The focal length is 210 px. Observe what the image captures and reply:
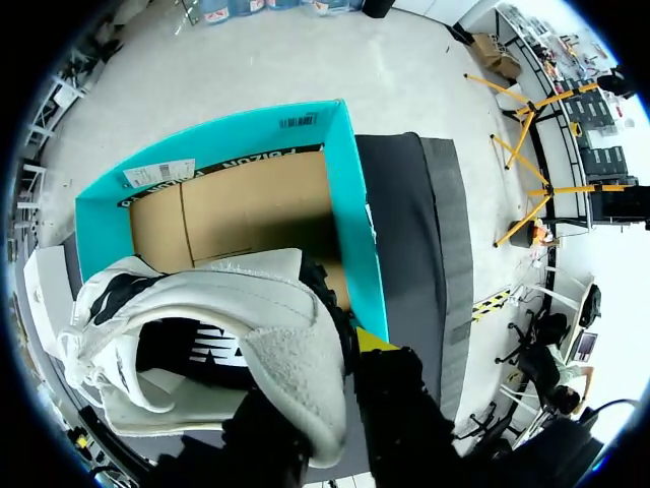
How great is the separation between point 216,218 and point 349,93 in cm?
122.2

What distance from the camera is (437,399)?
0.43 metres

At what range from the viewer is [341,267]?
1.134 feet

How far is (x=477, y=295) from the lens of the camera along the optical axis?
1.35 metres

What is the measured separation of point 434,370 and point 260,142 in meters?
0.57

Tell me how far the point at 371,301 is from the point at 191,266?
0.967ft

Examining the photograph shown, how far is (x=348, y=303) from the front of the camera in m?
0.35

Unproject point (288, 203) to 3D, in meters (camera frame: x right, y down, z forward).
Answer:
(-0.079, -0.073, 0.322)

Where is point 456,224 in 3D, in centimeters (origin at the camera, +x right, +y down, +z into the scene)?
(24.2, -5.4, 39.3)

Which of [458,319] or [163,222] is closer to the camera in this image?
[163,222]

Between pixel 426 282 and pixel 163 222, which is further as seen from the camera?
pixel 426 282

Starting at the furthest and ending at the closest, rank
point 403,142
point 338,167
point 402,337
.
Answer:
point 402,337 > point 403,142 > point 338,167

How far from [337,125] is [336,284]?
0.24m

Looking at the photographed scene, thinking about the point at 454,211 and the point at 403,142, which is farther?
the point at 454,211

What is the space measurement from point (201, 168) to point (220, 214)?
82mm

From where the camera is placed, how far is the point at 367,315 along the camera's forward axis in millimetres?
262

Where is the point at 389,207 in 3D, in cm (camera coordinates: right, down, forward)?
(8.7, -7.4, 35.8)

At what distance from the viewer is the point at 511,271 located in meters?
1.42

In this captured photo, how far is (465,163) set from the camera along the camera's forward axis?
4.068 feet

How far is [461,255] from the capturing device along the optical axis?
401 millimetres

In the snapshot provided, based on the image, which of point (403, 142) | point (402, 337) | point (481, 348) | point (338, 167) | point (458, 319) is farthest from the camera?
point (481, 348)

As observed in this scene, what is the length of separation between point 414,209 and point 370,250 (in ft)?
0.70

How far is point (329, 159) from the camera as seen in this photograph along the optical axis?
287mm
